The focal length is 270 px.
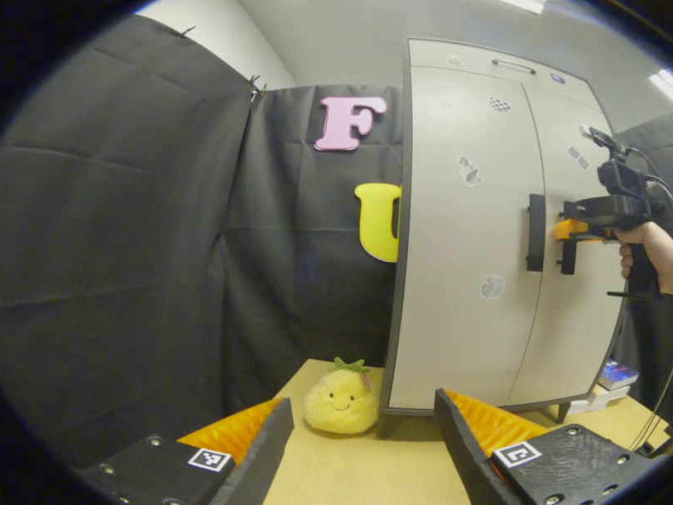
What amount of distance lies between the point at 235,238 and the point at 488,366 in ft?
3.20

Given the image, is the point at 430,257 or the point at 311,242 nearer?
the point at 430,257

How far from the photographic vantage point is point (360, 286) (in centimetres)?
97.2

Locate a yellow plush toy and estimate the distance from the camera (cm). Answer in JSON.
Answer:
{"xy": [341, 398], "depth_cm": 51.4}

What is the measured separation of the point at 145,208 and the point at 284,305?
662 mm

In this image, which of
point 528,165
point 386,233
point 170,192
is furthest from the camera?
point 386,233

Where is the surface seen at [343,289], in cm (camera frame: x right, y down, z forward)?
(2.4, 15.7, 98.4)

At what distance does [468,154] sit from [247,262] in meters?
0.88

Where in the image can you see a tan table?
[369,488]

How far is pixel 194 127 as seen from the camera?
2.527 ft

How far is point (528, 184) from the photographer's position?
15.24 inches

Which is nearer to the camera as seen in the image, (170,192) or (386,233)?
(170,192)

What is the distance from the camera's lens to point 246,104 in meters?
1.02

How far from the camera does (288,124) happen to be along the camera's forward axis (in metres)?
1.04

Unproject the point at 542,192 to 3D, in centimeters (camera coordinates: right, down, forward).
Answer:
(38.6, -13.8, 37.9)

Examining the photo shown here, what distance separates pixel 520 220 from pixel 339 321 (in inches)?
30.47

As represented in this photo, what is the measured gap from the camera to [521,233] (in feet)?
1.29

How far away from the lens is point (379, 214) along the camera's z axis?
927mm

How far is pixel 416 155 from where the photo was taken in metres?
0.44
